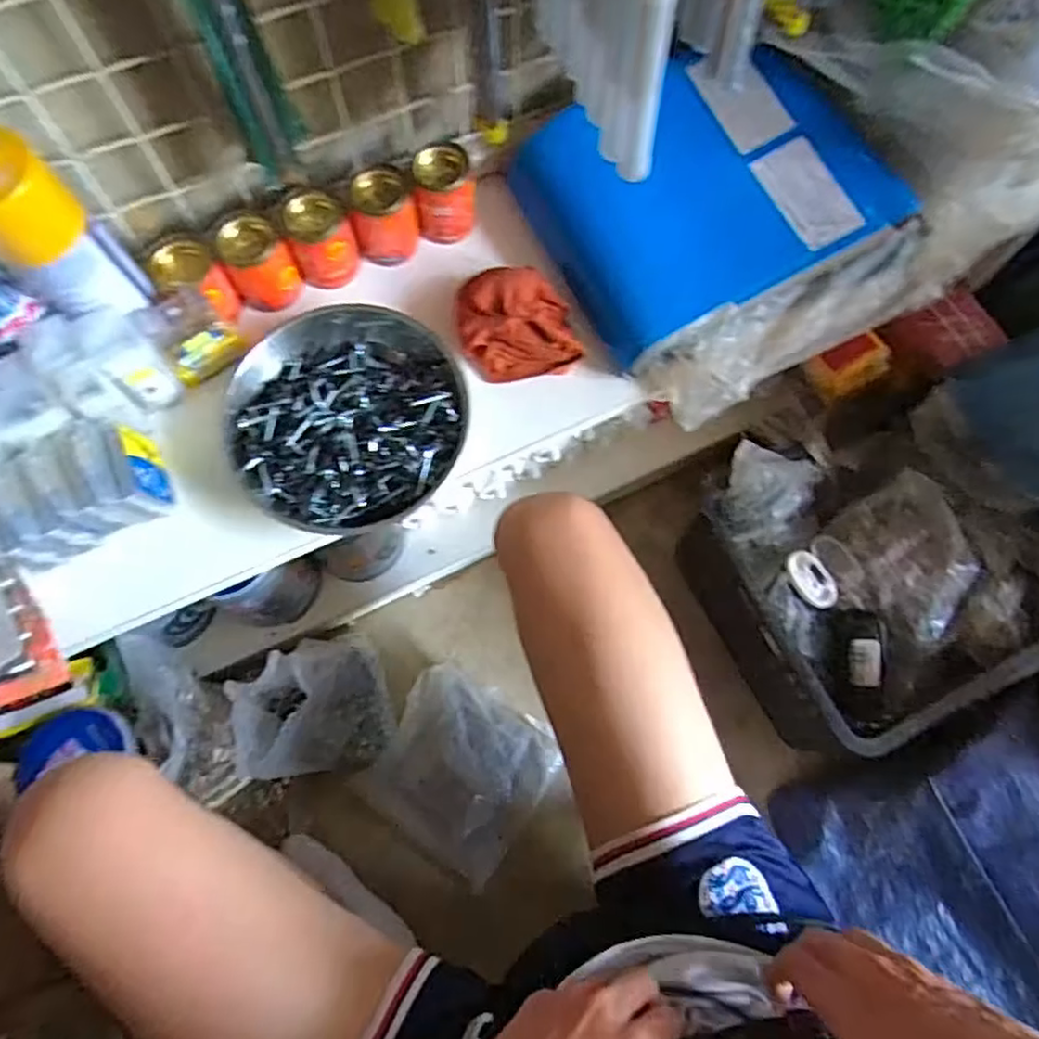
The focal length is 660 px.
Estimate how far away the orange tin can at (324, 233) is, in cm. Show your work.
Opposite edges: (300, 191), (342, 287)
Physical size ~ 9.3 cm
Size in the image = sqrt((342 - 300)**2 + (287 - 191)**2) = 105 px
Distance = focal length * physical size / size in the image = 660 * 9.3 / 105 = 58.5 cm
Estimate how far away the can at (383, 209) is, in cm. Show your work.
Opposite edges: (370, 168), (398, 264)
Physical size ~ 9.1 cm
Size in the image = sqrt((398 - 370)**2 + (264 - 168)**2) = 100 px
Distance = focal length * physical size / size in the image = 660 * 9.1 / 100 = 60.1 cm
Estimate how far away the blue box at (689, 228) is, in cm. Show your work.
Opposite edges: (555, 266), (844, 114)
Physical size ~ 28.7 cm
Size in the image = sqrt((844 - 555)**2 + (266 - 114)**2) = 327 px
Distance = focal length * physical size / size in the image = 660 * 28.7 / 327 = 57.9 cm
